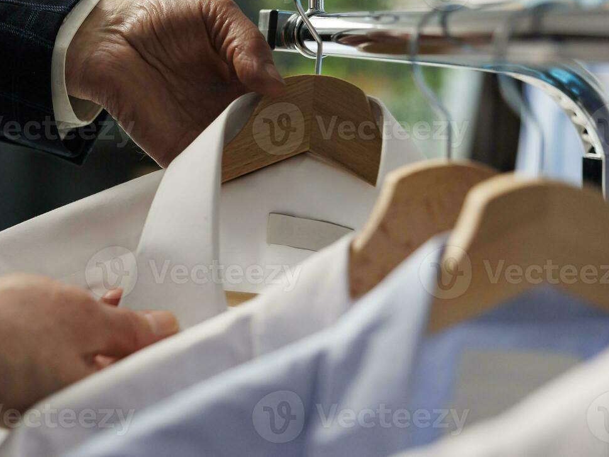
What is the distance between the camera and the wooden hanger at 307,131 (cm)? 95.6 centimetres.
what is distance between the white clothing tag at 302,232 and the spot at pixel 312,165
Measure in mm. 54 millimetres.
